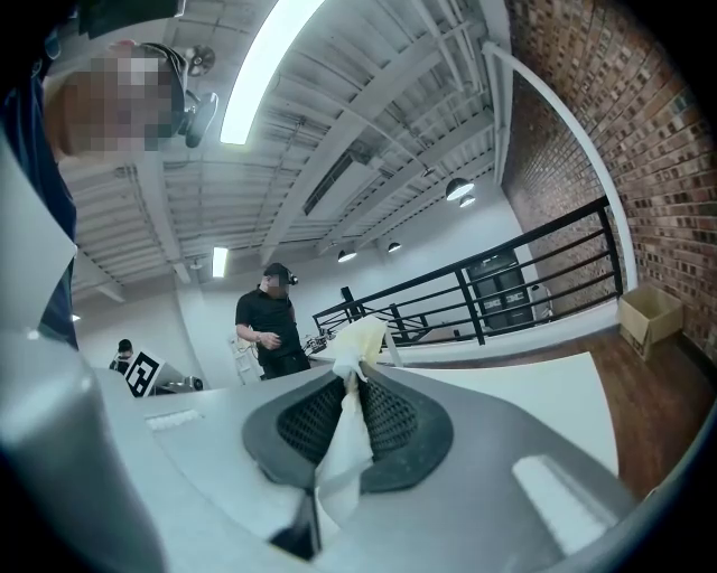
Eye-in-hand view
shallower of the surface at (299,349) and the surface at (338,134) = surface at (299,349)
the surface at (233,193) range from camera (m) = 1.81
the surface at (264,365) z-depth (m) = 1.01
